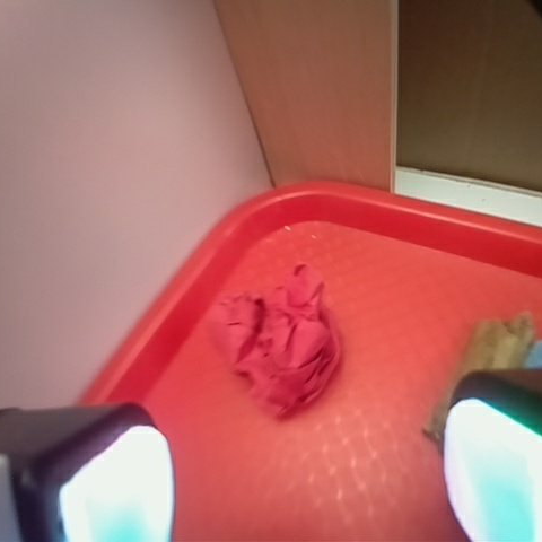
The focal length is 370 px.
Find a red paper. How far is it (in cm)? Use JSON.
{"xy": [278, 338], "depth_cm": 14.0}
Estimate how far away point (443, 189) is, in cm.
22.6
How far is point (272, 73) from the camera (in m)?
0.17
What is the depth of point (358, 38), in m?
0.14
